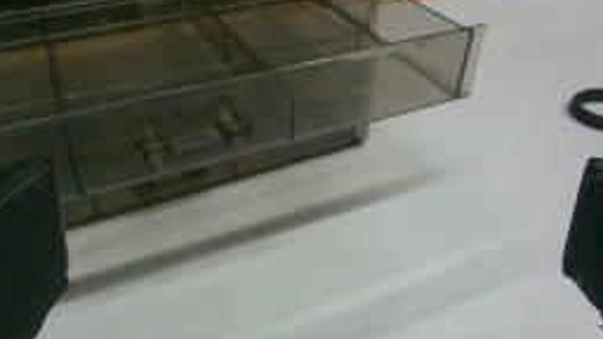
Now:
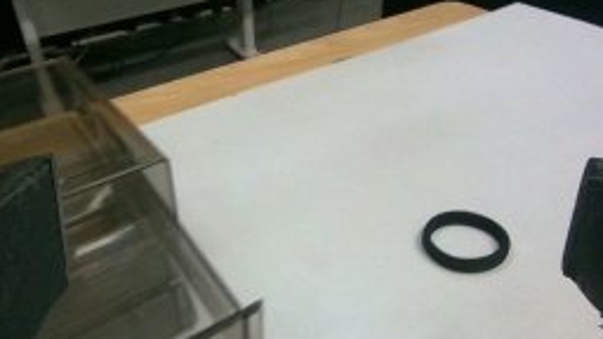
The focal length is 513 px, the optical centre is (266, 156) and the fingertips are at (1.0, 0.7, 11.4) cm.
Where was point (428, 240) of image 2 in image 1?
[577, 106]
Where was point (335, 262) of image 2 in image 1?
[485, 115]
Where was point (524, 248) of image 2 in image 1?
out of view
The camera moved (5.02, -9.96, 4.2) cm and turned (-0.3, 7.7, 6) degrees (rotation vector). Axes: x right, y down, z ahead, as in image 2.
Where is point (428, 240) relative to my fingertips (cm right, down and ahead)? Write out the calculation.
In image 1: (577, 106)
Lens distortion: small
Without the rotation = (577, 106) rotated by (0.3, -7.7, -6) degrees = (483, 80)
Parallax in y = 80 - 240 = -160 px
Pixels from centre = 80 - 156 = -76 px
Depth = (focal length · move down - pixels from centre · move ahead) / parallax = (513 · (-9.96) - (-76) · 4.2) / (-160) = (-5109.48 - (-319.2)) / (-160) = -4790.28 / (-160) = 29.9 cm
Right of the camera = (x - centre x) · depth / focal length = (428 - 266) · 29.9 / 513 = 9.4 cm
Down from the camera = (y - centre y) · depth / focal length = (240 - 156) · 29.9 / 513 = 4.9 cm
Offset = (right, down, depth) - fingertips = (9.4, 4.9, 29.9) - (1.0, 0.7, 11.4) = (8.4, 4.2, 18.5) cm
Between the fingers? no
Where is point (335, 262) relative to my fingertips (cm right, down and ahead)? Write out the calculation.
In image 1: (485, 115)
Lens distortion: small
Without the rotation = (485, 115) rotated by (0.3, -7.7, -6) degrees = (402, 96)
Parallax in y = 96 - 262 = -166 px
Pixels from centre = 96 - 156 = -60 px
Depth = (focal length · move down - pixels from centre · move ahead) / parallax = (513 · (-9.96) - (-60) · 4.2) / (-166) = (-5109.48 - (-252)) / (-166) = -4857.48 / (-166) = 29.3 cm
Right of the camera = (x - centre x) · depth / focal length = (335 - 266) · 29.3 / 513 = 3.9 cm
Down from the camera = (y - centre y) · depth / focal length = (262 - 156) · 29.3 / 513 = 6.1 cm
Offset = (right, down, depth) - fingertips = (3.9, 6.1, 29.3) - (1.0, 0.7, 11.4) = (2.9, 5.4, 17.9) cm
Between the fingers? no
